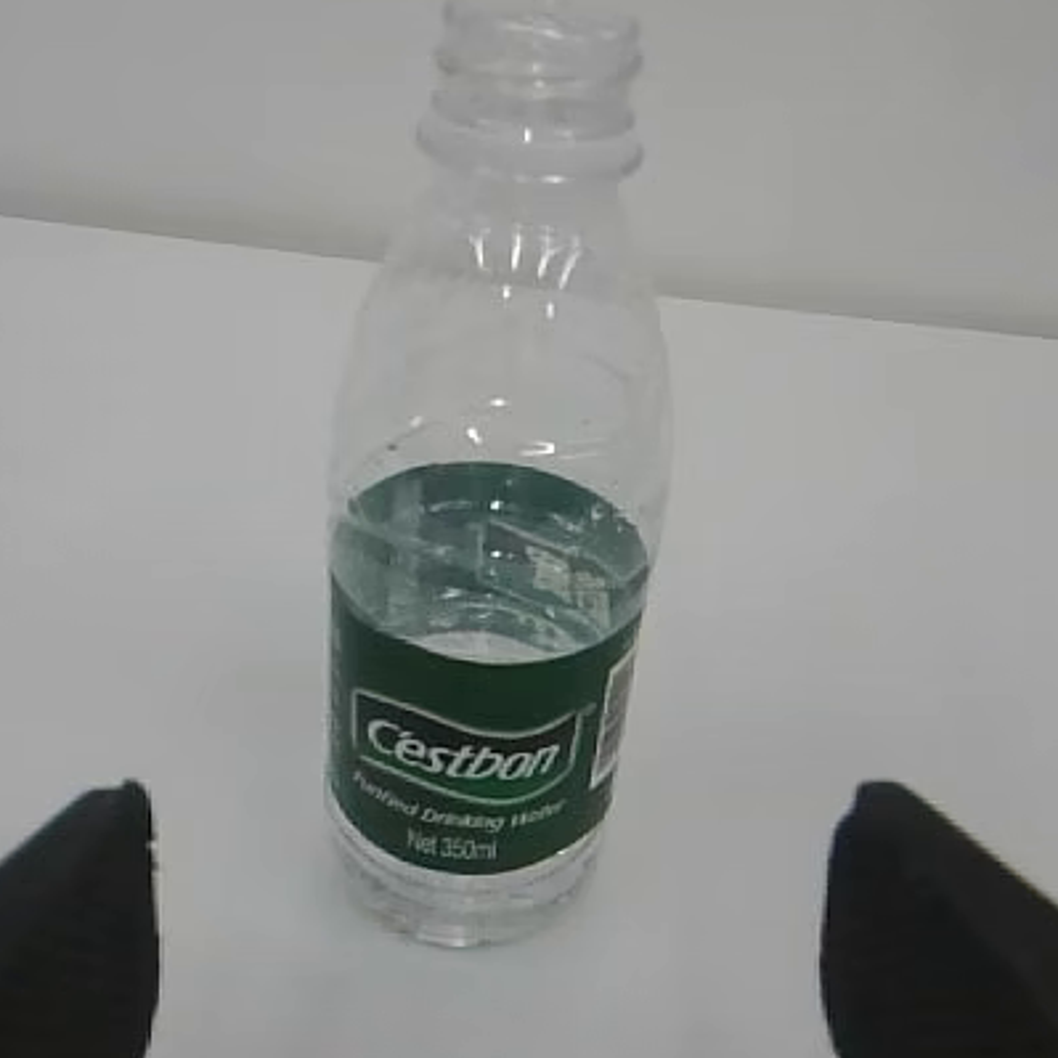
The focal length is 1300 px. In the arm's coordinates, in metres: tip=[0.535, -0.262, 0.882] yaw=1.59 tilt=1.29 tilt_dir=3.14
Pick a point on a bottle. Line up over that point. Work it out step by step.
Bottle: at (499, 436)
Spot straight below the gripper: below the image
Gap right in the image ~ 0.007 m
Gap up in the image ~ 0.095 m
Image right, in the arm's axes = (cos(yaw), sin(yaw)) = (cos(1.59), sin(1.59)) = (-0.019, 1.000)
Image up, in the arm's axes = (-sin(yaw), cos(yaw)) = (-1.000, -0.019)
Move = gap right * image right + gap up * image up = 0.007 * (-0.019, 1.000) + 0.095 * (-1.000, -0.019) = (-0.095, 0.005) m
Target = tip + move = (0.535, -0.262) + (-0.095, 0.005) = (0.440, -0.257) m
Length of the move = sqrt((-0.095)**2 + 0.005**2) = 0.095 m
Lined up before the move (within 0.02 m)? 0.095 >= 0.02, so no
